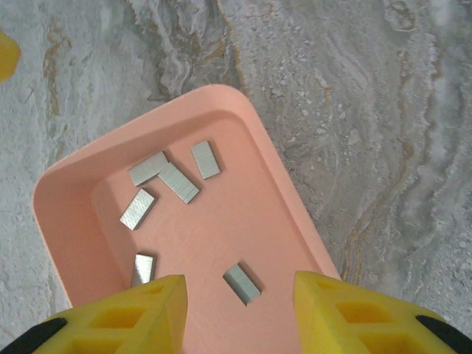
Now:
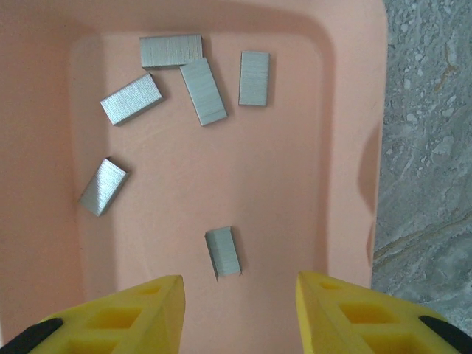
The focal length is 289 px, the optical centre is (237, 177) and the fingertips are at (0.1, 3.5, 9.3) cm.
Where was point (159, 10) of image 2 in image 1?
[131, 151]
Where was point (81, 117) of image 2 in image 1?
[112, 235]
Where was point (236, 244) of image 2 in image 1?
[247, 274]
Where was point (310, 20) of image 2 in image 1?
[218, 111]
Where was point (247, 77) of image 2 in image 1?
[200, 161]
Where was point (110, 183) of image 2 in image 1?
[146, 269]
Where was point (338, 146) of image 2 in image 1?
[274, 174]
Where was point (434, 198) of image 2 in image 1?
[369, 174]
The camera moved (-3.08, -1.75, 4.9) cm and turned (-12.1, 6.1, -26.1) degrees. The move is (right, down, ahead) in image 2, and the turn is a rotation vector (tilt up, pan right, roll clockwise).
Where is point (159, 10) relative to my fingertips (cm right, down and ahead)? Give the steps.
In image 1: (131, 151)
Lens distortion: small
With the camera's turn undone = (131, 151) rotated by (12.1, -6.1, 26.1) degrees = (127, 29)
Parallax in x = 127 - 159 = -32 px
Pixels from centre = 127 - 237 = -110 px
Depth = (focal length * move right - pixels from centre * move ahead) / parallax = (289 * (-3.08) - (-110) * 4.9) / (-32) = (-890.12 - (-539)) / (-32) = -351.12 / (-32) = 11.0 cm
Right of the camera = (x - centre x) * depth / focal length = (159 - 237) * 11.0 / 289 = -3.0 cm
Down from the camera = (y - centre y) * depth / focal length = (10 - 177) * 11.0 / 289 = -6.4 cm
Offset = (right, down, depth) - fingertips = (-3.0, -6.4, 11.0) - (0.1, 3.5, 9.3) = (-3.1, -9.9, 1.7) cm
Between the fingers? no
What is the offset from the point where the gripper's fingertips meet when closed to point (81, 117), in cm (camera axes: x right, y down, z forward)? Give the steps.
In image 1: (112, 235)
Lens distortion: small, but the parallax is too slight for a reliable depth
Estimated depth ~ 13.2 cm
Right of the camera = (x - centre x) * depth / focal length = (81 - 237) * 13.2 / 289 = -7.1 cm
Down from the camera = (y - centre y) * depth / focal length = (117 - 177) * 13.2 / 289 = -2.7 cm
Offset = (right, down, depth) - fingertips = (-7.1, -2.7, 13.2) - (0.1, 3.5, 9.3) = (-7.2, -6.2, 3.9) cm
Between the fingers? no
